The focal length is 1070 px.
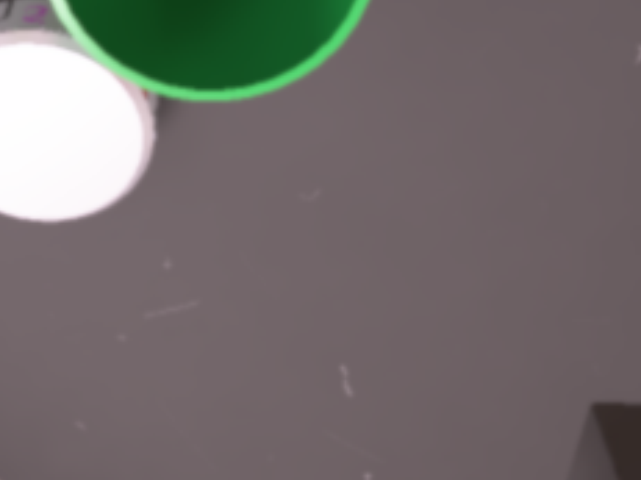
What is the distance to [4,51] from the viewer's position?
0.365m

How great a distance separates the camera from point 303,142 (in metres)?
0.443

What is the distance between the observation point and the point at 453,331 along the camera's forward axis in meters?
0.519

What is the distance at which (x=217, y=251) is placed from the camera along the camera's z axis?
476 millimetres

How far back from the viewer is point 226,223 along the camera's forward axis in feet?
1.531

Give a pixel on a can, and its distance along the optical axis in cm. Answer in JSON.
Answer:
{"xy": [34, 115], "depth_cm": 38.3}

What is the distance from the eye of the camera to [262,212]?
0.464 m
